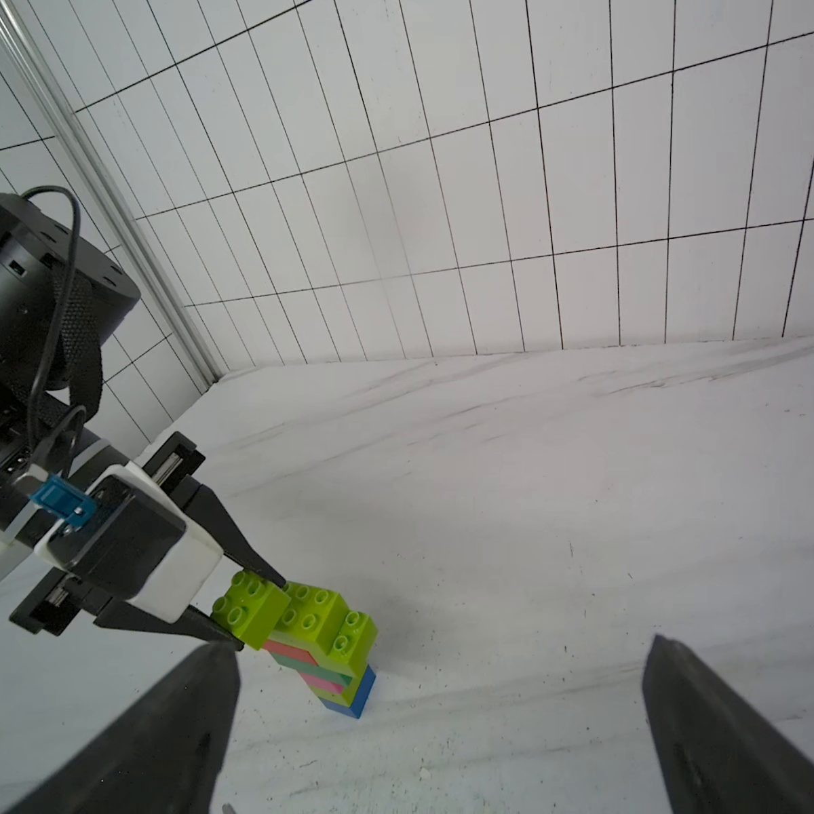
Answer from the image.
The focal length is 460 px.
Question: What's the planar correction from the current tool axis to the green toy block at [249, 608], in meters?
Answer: It's 0.115 m left and 0.136 m down in the gripper's frame.

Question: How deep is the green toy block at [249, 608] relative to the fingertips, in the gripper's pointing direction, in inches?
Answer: 5.2 in or so.

